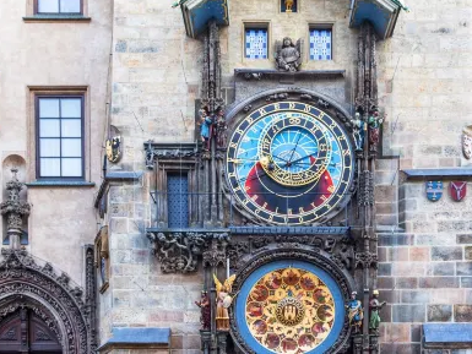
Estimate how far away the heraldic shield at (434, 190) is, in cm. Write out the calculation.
Opposite edges: (434, 180), (434, 201)
Real span ≈ 32.8 cm
Span in the image = 201 - 180 = 21 px
Focal length ≈ 970 px
Depth = focal length * real span / span in the image = 970 * 32.8 / 21 = 1515.0 cm
